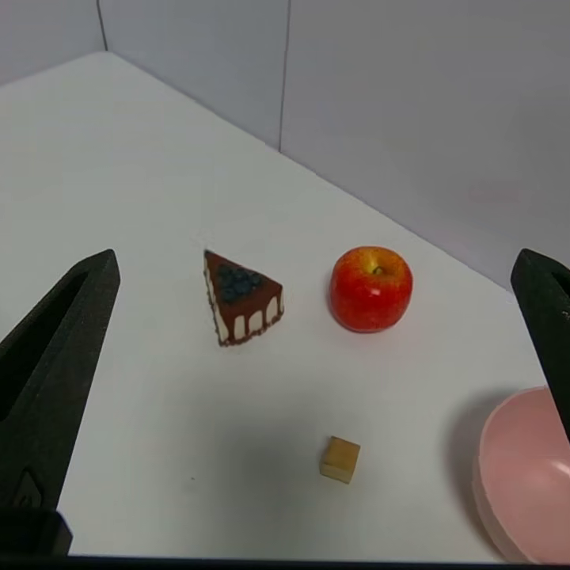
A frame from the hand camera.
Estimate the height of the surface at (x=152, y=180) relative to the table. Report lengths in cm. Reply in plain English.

The surface at (x=152, y=180) is 0.0 centimeters above the table.

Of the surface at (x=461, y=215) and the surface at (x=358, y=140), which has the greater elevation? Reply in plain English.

The one that's higher is the surface at (x=358, y=140).

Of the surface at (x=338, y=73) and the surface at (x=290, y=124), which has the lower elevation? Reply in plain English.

The one that's lower is the surface at (x=290, y=124).

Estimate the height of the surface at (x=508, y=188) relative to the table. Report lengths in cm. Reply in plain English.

Measured up from the table, the surface at (x=508, y=188) is at 10.9 centimeters.

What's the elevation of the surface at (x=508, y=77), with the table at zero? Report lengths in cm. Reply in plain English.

Measured up from the table, the surface at (x=508, y=77) is at 20.5 centimeters.

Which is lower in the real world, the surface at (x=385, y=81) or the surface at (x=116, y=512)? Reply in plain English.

Of the surface at (x=385, y=81) and the surface at (x=116, y=512), the surface at (x=116, y=512) is lower.

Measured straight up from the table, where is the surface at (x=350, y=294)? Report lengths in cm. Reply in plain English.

The surface at (x=350, y=294) is 5.3 centimeters above the table.

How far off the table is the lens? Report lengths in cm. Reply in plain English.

The camera is 41.0 centimeters above the table.

